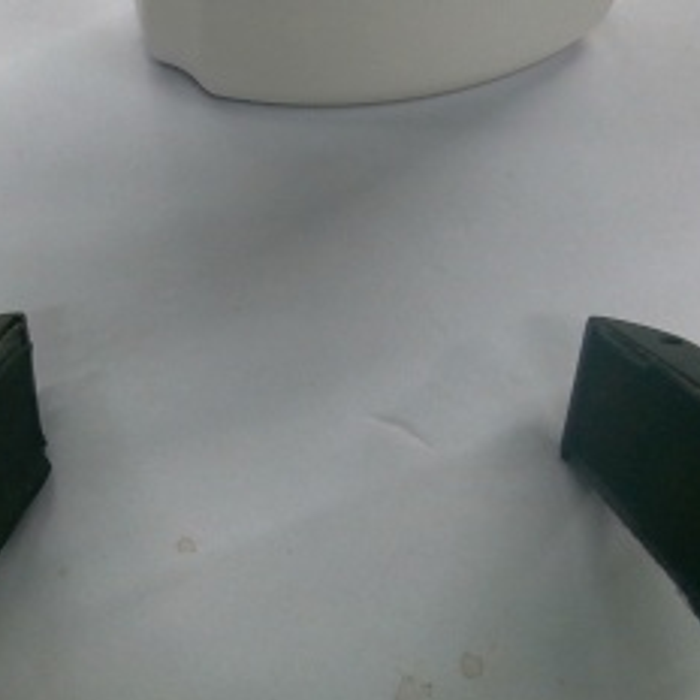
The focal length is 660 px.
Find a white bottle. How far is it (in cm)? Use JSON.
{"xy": [369, 46], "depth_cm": 12.6}
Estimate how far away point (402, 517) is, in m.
0.099
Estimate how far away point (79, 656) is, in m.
0.091
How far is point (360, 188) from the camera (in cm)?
12.5
